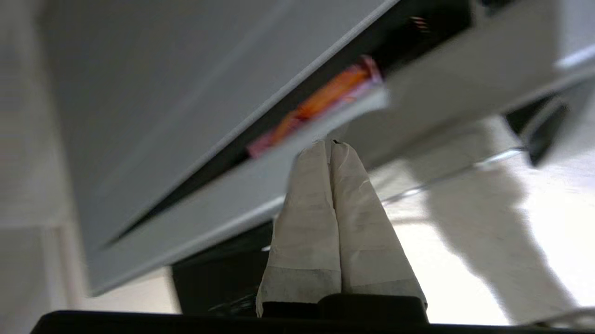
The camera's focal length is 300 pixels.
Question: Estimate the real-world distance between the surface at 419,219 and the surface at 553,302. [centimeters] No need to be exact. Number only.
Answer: 15

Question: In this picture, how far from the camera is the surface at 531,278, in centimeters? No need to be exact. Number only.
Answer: 31

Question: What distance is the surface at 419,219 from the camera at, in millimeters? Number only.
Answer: 372

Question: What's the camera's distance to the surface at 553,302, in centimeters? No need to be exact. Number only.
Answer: 31

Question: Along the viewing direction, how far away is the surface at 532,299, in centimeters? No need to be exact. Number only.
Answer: 31

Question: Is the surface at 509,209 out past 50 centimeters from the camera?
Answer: No.

